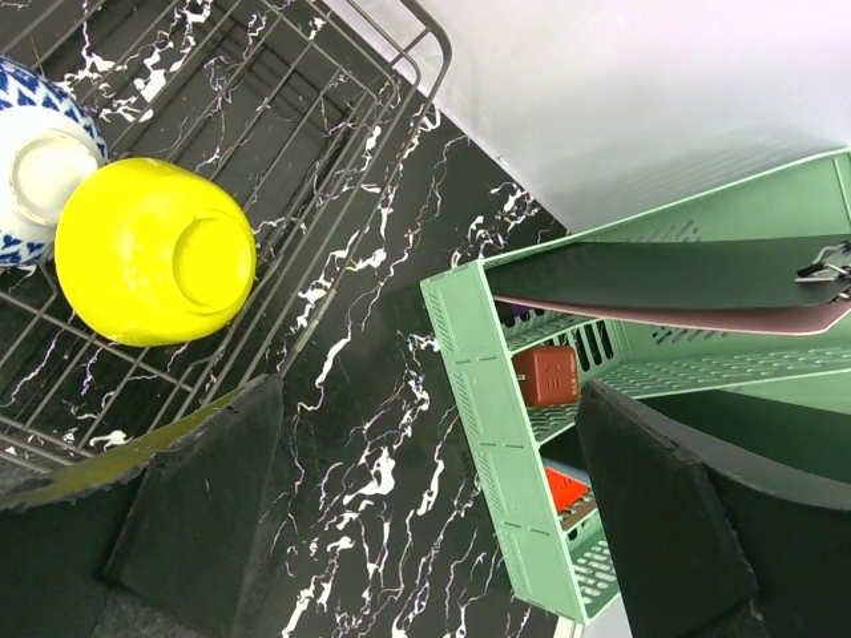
Give the straight-line distance between the blue-patterned bowl at column 51, row 142 and the tool tip.
Answer: Right now, the blue-patterned bowl at column 51, row 142 is 24.7 centimetres from the gripper tips.
Would the hand remain short of the yellow bowl at column 154, row 245 following a 5 centimetres forward move along its axis?
Answer: yes
Does reaching the yellow bowl at column 154, row 245 mean moving the hand left or right?
Answer: The lateral correction needed for the yellow bowl at column 154, row 245 is to the left.
